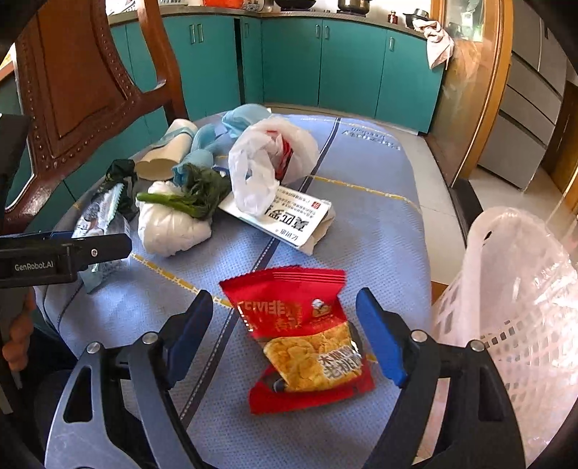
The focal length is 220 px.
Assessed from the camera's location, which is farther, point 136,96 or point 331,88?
point 331,88

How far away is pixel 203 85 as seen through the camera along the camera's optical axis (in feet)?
2.675

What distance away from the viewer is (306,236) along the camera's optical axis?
14.4 centimetres

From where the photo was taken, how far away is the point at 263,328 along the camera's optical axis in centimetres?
10.6

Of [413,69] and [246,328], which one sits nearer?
[246,328]

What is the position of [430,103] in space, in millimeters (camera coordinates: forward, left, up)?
(1120, -985, 907)

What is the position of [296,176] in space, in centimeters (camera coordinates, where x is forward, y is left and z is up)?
(18.8, -0.6, 5.0)

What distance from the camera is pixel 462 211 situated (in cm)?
82.6

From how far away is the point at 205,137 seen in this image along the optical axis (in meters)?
0.249

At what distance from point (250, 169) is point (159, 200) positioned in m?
0.072

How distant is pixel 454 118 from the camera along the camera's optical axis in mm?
888

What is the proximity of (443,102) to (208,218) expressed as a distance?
162.1 cm

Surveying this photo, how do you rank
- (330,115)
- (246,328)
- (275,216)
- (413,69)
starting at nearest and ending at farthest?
(246,328)
(275,216)
(413,69)
(330,115)

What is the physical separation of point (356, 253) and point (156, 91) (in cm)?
38.7

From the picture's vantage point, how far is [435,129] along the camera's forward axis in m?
1.168

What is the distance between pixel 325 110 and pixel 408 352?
5.537 ft

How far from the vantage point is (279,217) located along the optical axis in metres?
0.154

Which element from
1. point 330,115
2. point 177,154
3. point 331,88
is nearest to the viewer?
point 177,154

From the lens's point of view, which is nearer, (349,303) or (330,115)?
(349,303)

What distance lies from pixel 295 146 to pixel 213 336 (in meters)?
0.154

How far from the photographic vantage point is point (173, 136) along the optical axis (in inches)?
9.48

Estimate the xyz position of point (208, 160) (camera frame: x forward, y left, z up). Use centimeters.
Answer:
(22.3, 8.7, 8.0)

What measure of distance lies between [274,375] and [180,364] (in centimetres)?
5.0
